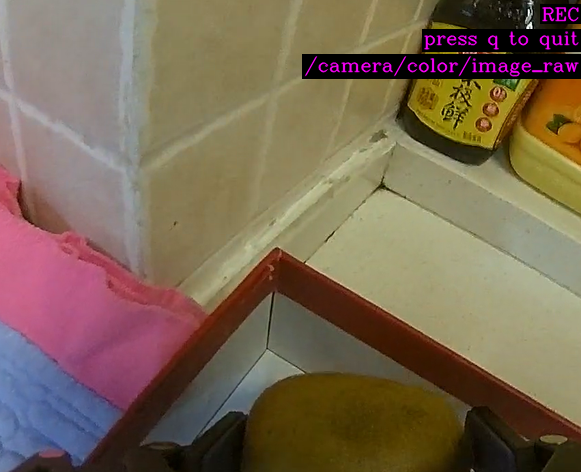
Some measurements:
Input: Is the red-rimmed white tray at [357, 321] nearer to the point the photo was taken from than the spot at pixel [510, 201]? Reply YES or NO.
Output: YES
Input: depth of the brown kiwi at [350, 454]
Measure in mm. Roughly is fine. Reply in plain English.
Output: Estimated at 112 millimeters.
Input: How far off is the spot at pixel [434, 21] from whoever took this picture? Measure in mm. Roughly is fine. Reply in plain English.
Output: Maybe 315 millimeters.
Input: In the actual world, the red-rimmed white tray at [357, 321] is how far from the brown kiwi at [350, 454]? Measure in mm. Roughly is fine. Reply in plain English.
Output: Just about 63 millimeters.
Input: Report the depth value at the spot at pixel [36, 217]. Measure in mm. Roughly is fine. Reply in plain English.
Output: Somewhere near 216 millimeters.
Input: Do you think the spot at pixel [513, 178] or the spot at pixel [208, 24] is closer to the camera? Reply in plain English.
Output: It looks like the spot at pixel [208, 24] is nearer.
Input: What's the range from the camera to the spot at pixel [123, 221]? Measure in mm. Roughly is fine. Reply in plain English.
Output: Depth: 179 millimeters.
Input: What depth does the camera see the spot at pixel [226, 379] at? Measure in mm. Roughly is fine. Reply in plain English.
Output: It's roughly 187 millimeters from the lens.
